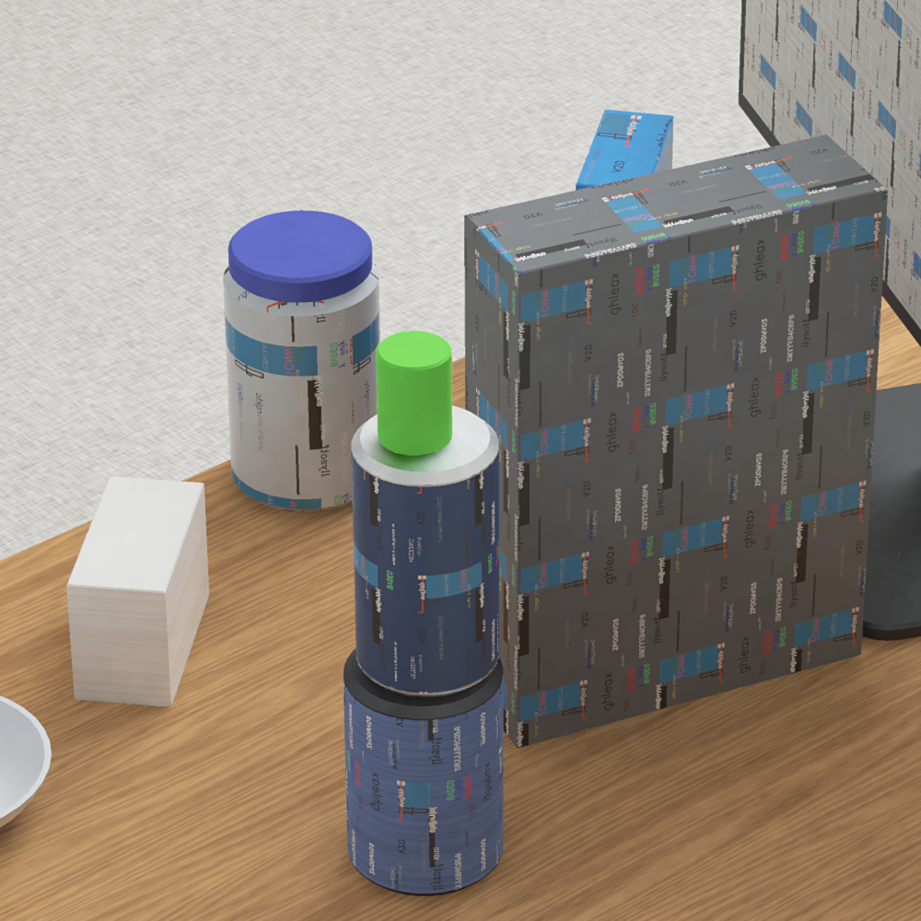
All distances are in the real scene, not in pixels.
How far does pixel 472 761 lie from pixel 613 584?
0.488ft

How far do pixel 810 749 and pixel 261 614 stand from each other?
0.299m

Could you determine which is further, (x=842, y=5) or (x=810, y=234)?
(x=842, y=5)

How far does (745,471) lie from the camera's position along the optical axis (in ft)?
6.514

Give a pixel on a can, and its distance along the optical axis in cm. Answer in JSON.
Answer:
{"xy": [424, 784], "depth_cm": 187.8}

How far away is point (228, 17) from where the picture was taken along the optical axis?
416.7cm

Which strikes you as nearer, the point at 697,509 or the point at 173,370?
the point at 697,509

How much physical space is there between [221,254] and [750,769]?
5.991ft

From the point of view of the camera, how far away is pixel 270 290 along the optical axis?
6.956 feet

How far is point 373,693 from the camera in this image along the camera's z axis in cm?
186.7

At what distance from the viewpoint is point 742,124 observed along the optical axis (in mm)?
3965

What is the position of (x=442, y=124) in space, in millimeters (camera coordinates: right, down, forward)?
(-17, -326, 3968)

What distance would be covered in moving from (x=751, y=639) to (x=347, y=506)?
0.875ft

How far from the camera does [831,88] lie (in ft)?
7.307

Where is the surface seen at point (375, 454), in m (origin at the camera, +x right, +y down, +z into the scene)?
(-0.038, -0.003, 1.812)

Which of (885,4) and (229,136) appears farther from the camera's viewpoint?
(229,136)

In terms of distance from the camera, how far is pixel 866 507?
2.030 meters

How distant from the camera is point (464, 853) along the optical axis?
190.6 centimetres

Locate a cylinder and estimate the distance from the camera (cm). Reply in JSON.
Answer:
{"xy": [413, 392], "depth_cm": 179.1}
